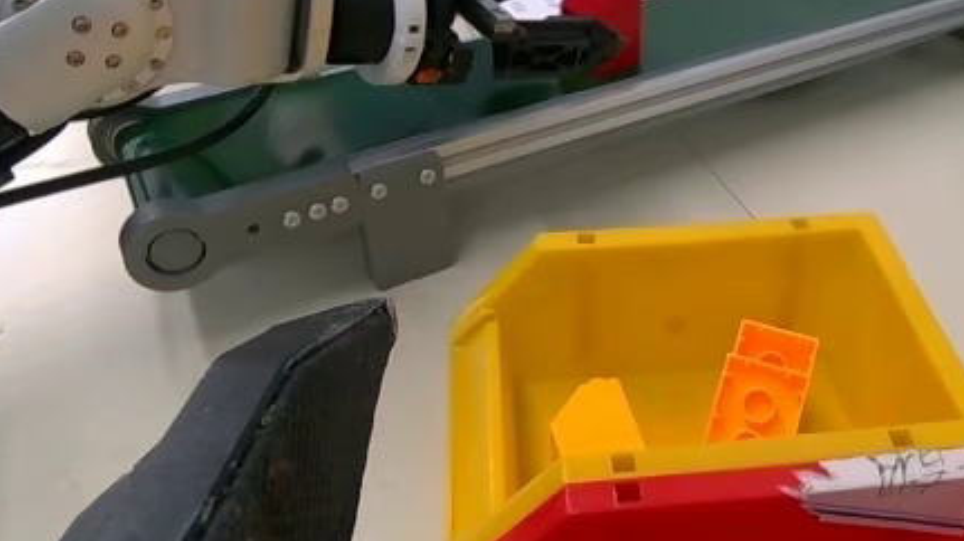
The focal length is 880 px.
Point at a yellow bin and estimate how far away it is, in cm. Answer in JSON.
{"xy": [643, 309], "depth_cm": 36.7}
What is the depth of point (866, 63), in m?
0.65
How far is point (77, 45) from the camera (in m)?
0.29
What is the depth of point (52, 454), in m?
0.35
